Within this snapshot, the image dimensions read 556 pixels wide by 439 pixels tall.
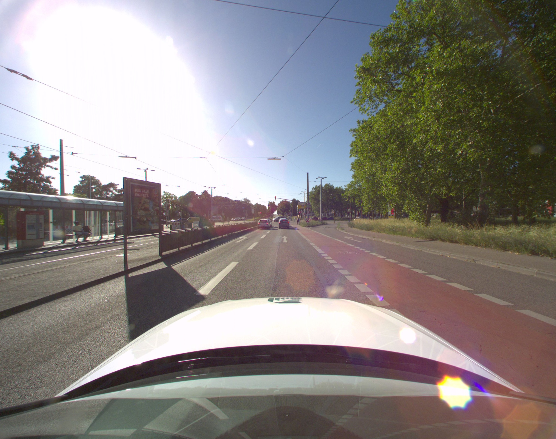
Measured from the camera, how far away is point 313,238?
16.3m

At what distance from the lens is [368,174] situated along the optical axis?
1200 inches

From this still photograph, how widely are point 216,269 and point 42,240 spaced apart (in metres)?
13.0

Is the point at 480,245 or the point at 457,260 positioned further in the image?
the point at 480,245

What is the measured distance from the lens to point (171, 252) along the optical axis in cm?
920

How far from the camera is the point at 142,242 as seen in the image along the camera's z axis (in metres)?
14.4

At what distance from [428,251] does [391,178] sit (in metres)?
8.82

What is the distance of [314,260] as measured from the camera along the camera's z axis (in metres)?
7.60

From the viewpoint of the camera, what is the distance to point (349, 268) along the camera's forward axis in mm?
6393

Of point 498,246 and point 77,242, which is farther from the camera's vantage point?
point 77,242

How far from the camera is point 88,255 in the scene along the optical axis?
915cm

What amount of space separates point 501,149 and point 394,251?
798 centimetres

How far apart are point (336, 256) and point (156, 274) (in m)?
6.26

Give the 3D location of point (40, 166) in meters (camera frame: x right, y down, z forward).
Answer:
(-28.88, -6.17, 24.90)

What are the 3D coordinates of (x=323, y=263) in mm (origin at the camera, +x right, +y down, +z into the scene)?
(1399, 1533, 7062)

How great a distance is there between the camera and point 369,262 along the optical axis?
7.19 meters

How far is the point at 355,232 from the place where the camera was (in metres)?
20.6

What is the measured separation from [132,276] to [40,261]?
5392 millimetres

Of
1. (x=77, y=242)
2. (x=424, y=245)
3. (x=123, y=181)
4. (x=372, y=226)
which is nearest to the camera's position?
(x=123, y=181)

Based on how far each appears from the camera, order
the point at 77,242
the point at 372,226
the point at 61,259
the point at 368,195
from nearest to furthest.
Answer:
the point at 61,259, the point at 77,242, the point at 372,226, the point at 368,195

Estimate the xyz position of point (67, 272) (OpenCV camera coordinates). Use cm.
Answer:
(-593, 150, 575)

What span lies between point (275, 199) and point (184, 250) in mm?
43207

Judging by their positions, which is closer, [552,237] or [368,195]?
[552,237]
